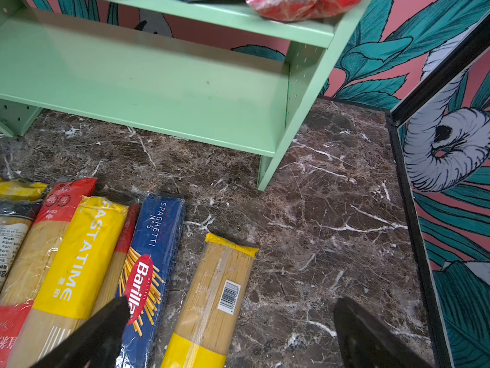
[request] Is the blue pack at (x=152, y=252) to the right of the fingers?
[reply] No
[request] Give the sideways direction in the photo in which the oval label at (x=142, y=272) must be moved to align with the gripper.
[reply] Right
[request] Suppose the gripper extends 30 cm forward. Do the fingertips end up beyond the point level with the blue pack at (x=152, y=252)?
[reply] Yes
